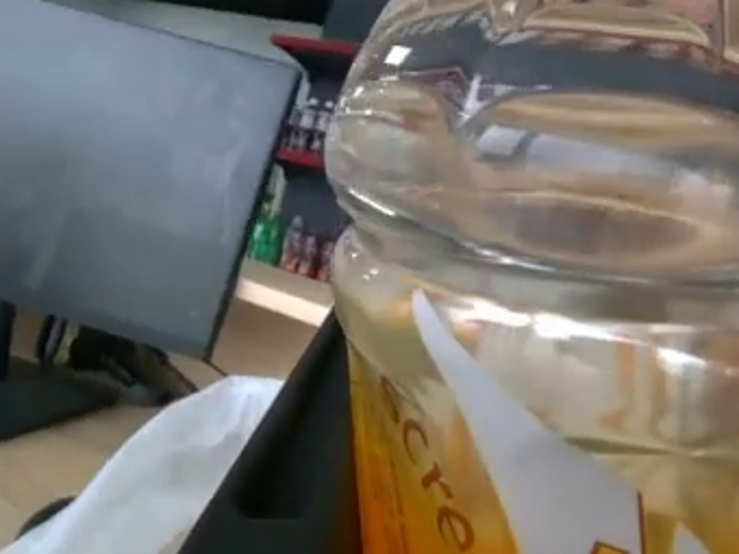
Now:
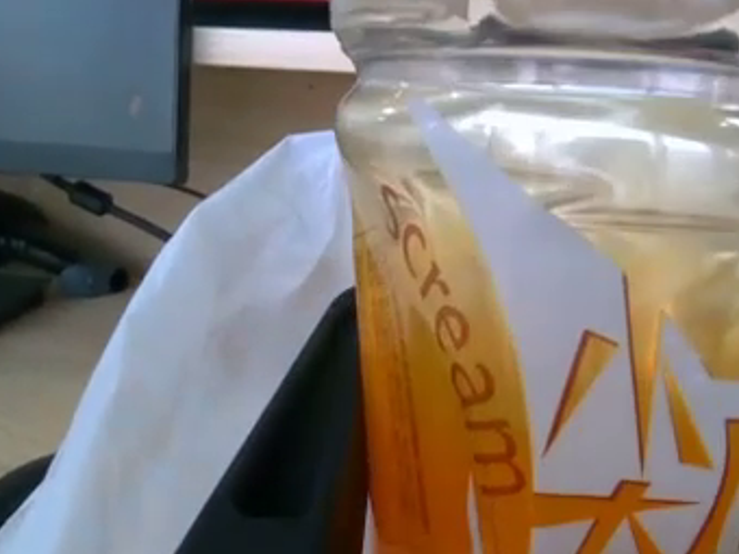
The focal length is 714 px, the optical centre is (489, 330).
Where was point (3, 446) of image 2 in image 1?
[62, 486]
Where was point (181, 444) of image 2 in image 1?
[129, 498]
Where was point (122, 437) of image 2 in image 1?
[104, 489]
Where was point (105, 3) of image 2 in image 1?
[193, 256]
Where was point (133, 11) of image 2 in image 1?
[206, 263]
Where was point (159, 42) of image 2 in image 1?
[215, 282]
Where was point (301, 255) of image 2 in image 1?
[217, 427]
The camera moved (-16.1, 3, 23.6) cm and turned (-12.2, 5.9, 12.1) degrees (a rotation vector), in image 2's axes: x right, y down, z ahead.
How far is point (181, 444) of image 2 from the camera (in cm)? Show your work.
In image 1: (129, 498)
Lens distortion: small
Without the rotation = (129, 498) rotated by (12.2, -5.9, -12.1) degrees = (77, 429)
Disparity in x = 77 − 181 = -104 px
Pixels from centre = 77 − 489 = -412 px
Depth = (focal length × move right − pixels from centre × move ahead) ÷ disparity = (714 × (-16.1) − (-412) × 23.6) ÷ (-104) = (-11495.4 − (-9723.2)) ÷ (-104) = -1772.2 ÷ (-104) = 17.0 cm
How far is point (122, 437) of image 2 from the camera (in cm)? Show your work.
In image 1: (104, 489)
Lens distortion: small
Without the rotation = (104, 489) rotated by (12.2, -5.9, -12.1) degrees = (48, 426)
Disparity in x = 48 − 122 = -74 px
Pixels from centre = 48 − 489 = -441 px
Depth = (focal length × move right − pixels from centre × move ahead) ÷ disparity = (714 × (-16.1) − (-441) × 23.6) ÷ (-74) = (-11495.4 − (-10407.6)) ÷ (-74) = -1087.8 ÷ (-74) = 14.7 cm
